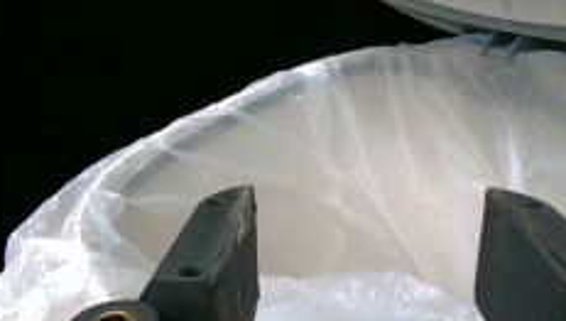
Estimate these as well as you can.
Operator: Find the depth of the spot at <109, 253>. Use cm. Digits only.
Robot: 19.6
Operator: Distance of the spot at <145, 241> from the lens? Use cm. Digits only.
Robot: 22.8
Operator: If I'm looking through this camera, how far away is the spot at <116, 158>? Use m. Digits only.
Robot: 0.249
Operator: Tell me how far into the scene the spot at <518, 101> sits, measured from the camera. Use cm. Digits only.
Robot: 22.7
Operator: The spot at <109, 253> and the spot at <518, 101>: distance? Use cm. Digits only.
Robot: 17.8
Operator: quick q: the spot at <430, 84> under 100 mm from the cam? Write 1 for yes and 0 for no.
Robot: 0
